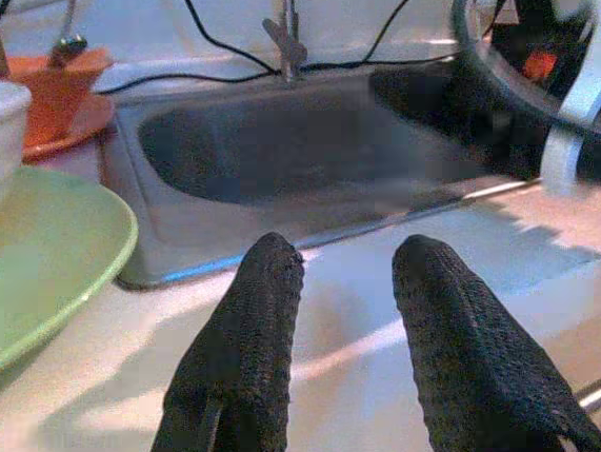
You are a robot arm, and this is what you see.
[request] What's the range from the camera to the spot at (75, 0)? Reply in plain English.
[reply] The depth at the spot at (75, 0) is 485 millimetres.
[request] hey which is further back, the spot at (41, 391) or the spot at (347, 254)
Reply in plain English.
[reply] For the spot at (41, 391) versus the spot at (347, 254), the deeper object is the spot at (347, 254).
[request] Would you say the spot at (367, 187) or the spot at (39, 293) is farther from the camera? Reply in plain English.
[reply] Given the spot at (367, 187) and the spot at (39, 293), the farther one from the lens is the spot at (367, 187).
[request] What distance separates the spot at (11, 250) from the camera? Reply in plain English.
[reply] Looking through the camera, the spot at (11, 250) is about 165 millimetres away.
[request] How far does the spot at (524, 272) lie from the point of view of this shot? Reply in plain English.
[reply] The depth of the spot at (524, 272) is 174 millimetres.
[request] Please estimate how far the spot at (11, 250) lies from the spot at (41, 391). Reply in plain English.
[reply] Taking depth into account, the spot at (11, 250) and the spot at (41, 391) are 66 millimetres apart.
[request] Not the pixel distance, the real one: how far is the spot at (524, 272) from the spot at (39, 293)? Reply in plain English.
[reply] The segment joining the spot at (524, 272) and the spot at (39, 293) has a length of 183 millimetres.
